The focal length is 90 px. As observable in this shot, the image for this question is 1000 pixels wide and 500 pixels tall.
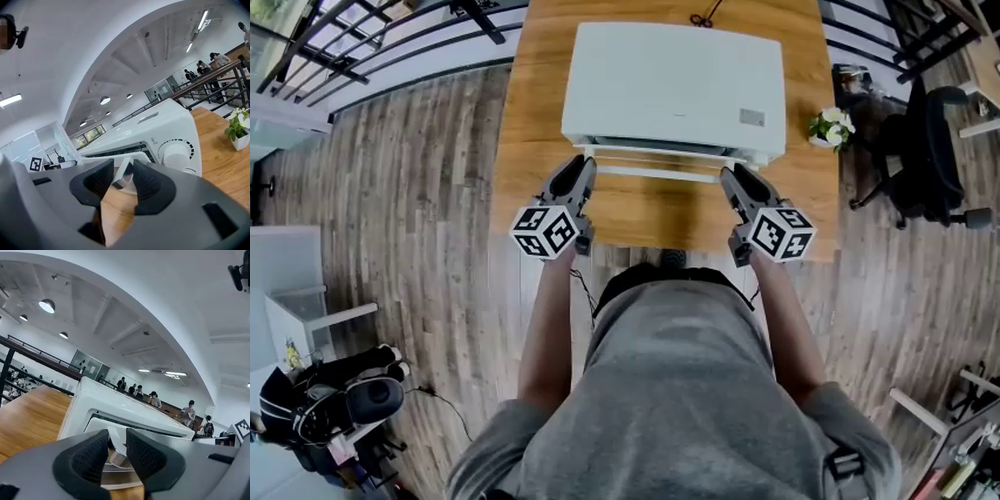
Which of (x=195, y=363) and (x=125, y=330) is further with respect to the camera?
(x=125, y=330)

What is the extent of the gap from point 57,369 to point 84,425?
0.94 m

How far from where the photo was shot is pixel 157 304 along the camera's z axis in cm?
131.0

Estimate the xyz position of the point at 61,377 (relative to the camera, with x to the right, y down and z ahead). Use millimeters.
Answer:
(-3466, 94, 4493)

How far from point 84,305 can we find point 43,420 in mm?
4510

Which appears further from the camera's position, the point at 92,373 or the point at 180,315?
the point at 92,373

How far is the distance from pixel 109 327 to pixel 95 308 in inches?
47.32

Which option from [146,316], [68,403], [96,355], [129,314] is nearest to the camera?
[68,403]

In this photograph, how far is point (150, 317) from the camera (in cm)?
132.8

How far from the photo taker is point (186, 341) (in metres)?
1.75

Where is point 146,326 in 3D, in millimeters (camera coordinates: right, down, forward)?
(825, -1781, 3322)

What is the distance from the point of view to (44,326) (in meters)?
3.78

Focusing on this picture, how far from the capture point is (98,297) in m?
2.81

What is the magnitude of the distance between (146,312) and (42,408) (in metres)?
1.60

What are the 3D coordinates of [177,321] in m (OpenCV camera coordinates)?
(1.009, -1.016, 1.599)

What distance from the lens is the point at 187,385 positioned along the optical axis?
482.8cm

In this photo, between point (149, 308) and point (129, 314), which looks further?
point (129, 314)

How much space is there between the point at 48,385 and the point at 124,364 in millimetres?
5444

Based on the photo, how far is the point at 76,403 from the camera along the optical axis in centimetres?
12.1

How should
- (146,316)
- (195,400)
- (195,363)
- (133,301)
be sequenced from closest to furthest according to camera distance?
(133,301), (146,316), (195,363), (195,400)

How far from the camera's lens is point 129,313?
10.251 ft

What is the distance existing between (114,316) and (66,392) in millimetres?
3753

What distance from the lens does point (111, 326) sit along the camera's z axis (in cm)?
432.1
